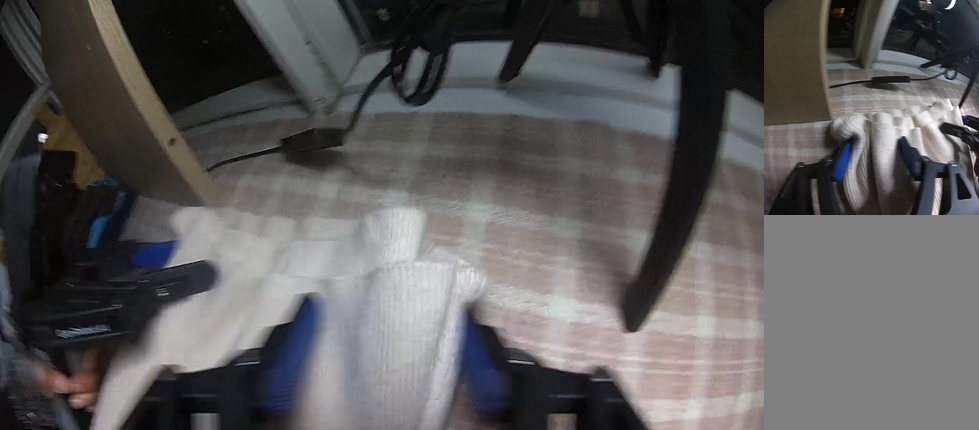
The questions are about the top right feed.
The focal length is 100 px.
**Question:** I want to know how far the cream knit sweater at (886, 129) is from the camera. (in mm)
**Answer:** 106 mm

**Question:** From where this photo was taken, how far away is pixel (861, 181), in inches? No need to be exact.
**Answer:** 3 in

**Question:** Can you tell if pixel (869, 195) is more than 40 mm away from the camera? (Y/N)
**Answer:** Y

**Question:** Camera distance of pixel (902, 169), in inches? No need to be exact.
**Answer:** 3 in

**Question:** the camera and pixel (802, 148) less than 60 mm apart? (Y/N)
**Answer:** N

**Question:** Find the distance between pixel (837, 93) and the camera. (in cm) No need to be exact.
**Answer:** 19 cm

